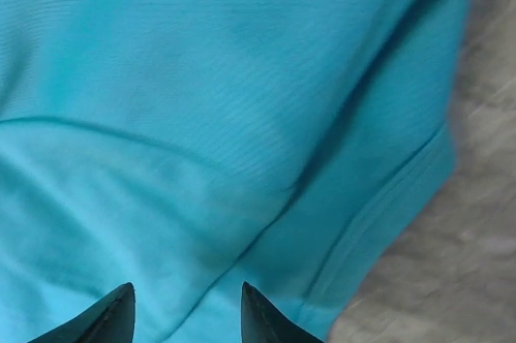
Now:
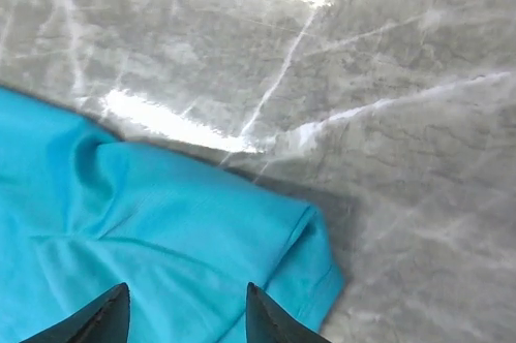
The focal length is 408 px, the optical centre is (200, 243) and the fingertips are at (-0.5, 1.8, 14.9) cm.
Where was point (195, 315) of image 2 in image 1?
[175, 249]
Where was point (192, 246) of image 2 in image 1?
[146, 112]
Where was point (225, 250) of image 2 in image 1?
[204, 110]
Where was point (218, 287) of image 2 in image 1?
[205, 191]
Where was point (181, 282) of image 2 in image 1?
[143, 195]
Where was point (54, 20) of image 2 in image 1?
out of view
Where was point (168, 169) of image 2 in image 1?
out of view
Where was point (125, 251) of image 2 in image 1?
[41, 141]
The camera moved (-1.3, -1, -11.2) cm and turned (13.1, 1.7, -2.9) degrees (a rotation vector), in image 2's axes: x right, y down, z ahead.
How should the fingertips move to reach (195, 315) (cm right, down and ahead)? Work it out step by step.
In image 1: (175, 249)
Lens distortion: small
Without the rotation = (175, 249) rotated by (-13.1, -1.7, 2.9) degrees = (159, 343)
Shift in x = 159 - 195 = -36 px
Pixels from centre = 159 - 200 = -41 px
Depth = (focal length · move right - pixels from centre · move ahead) / shift = (408 · (-1.3) - (-41) · (-11.2)) / (-36) = (-530.4 - 459.2) / (-36) = -989.6 / (-36) = 27.5 cm
Right of the camera = (x - centre x) · depth / focal length = (195 - 200) · 27.5 / 408 = -0.3 cm
Down from the camera = (y - centre y) · depth / focal length = (315 - 243) · 27.5 / 408 = 4.9 cm
Offset = (right, down, depth) - fingertips = (-0.3, 4.9, 27.5) - (-0.5, 1.8, 14.9) = (0.2, 3.1, 12.6) cm
Between the fingers? no
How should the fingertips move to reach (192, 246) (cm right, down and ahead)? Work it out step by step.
In image 1: (146, 112)
Lens distortion: small
Without the rotation = (146, 112) rotated by (-13.1, -1.7, 2.9) degrees = (140, 206)
Shift in x = 140 - 192 = -52 px
Pixels from centre = 140 - 200 = -60 px
Depth = (focal length · move right - pixels from centre · move ahead) / shift = (408 · (-1.3) - (-60) · (-11.2)) / (-52) = (-530.4 - 672) / (-52) = -1202.4 / (-52) = 23.1 cm
Right of the camera = (x - centre x) · depth / focal length = (192 - 200) · 23.1 / 408 = -0.5 cm
Down from the camera = (y - centre y) · depth / focal length = (246 - 243) · 23.1 / 408 = 0.2 cm
Offset = (right, down, depth) - fingertips = (-0.5, 0.2, 23.1) - (-0.5, 1.8, 14.9) = (0.0, -1.6, 8.2) cm
Between the fingers? no
